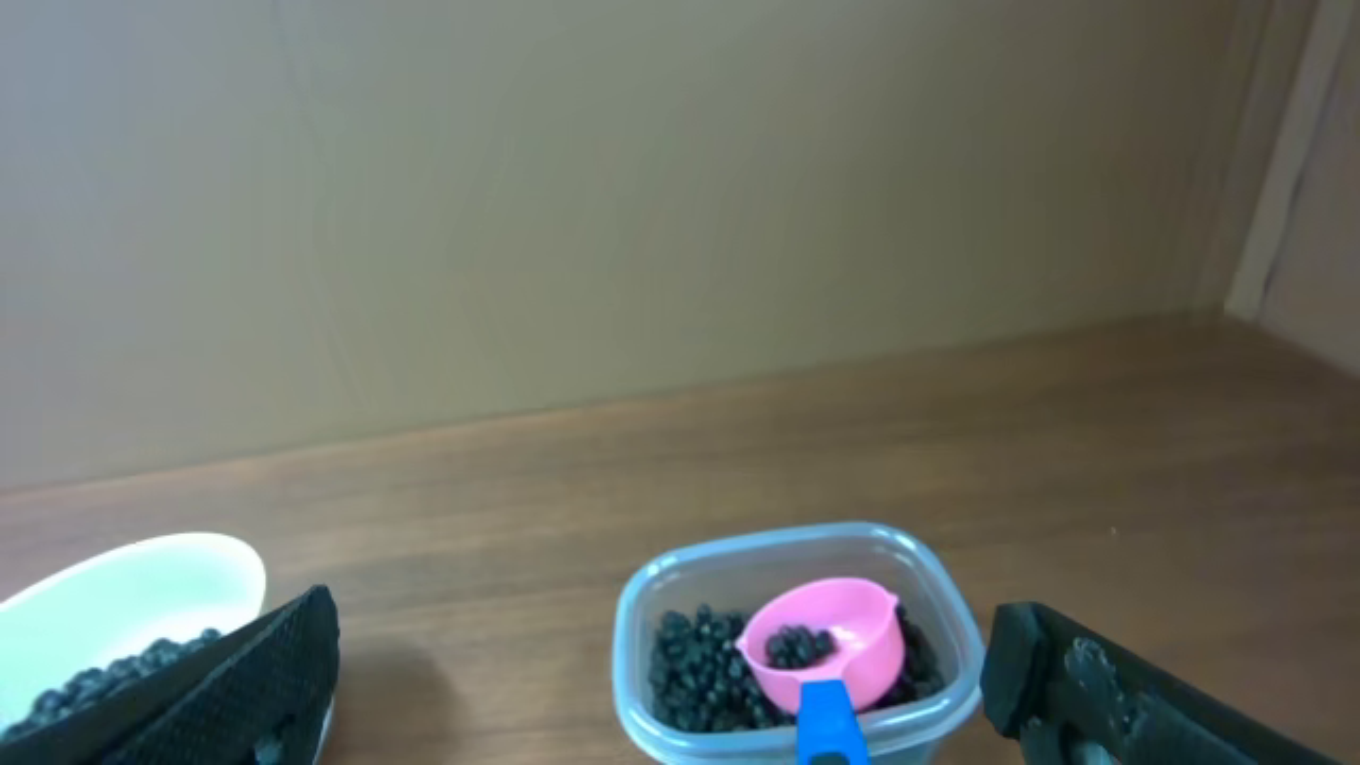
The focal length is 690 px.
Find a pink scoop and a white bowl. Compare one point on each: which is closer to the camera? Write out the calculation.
Pink scoop: pixel (846, 606), depth: about 34.9 cm
White bowl: pixel (173, 585), depth: about 39.1 cm
Comparison: 34.9 < 39.1
Answer: pink scoop
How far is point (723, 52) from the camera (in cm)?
51.4
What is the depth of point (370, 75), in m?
0.507
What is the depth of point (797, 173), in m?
0.563
